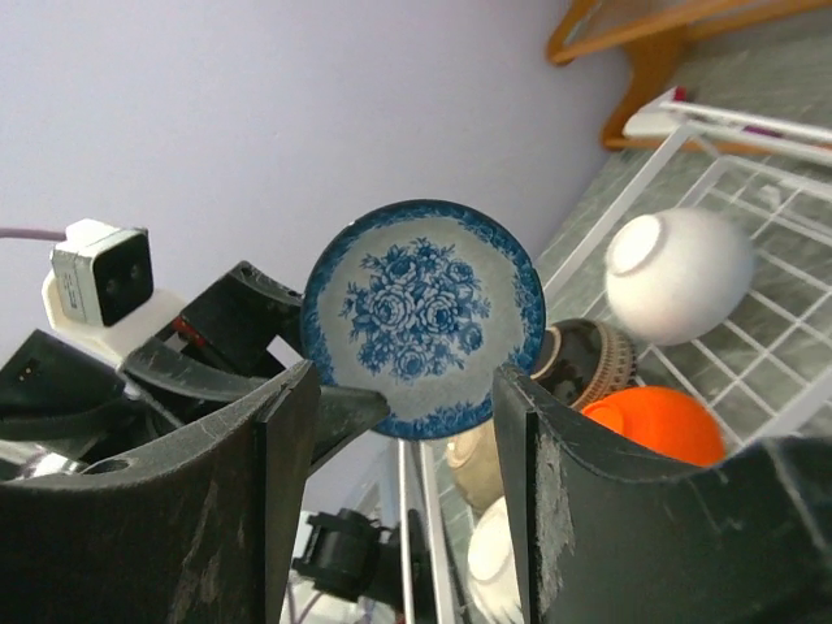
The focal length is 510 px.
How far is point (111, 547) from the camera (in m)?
0.052
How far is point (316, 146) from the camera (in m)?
0.704
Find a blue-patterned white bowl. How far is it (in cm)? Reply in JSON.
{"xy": [423, 298], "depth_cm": 26.5}
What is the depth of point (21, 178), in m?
0.664
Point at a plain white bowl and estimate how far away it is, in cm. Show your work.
Pixel: (680, 263)
Endpoints: (680, 208), (680, 342)
Span in pixels = 342 − 208 = 134 px
Real span ≈ 10.4 cm
Depth = focal length × real span / span in pixels = 510 × 10.4 / 134 = 39.6 cm
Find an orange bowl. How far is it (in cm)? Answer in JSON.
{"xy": [657, 416], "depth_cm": 33.4}
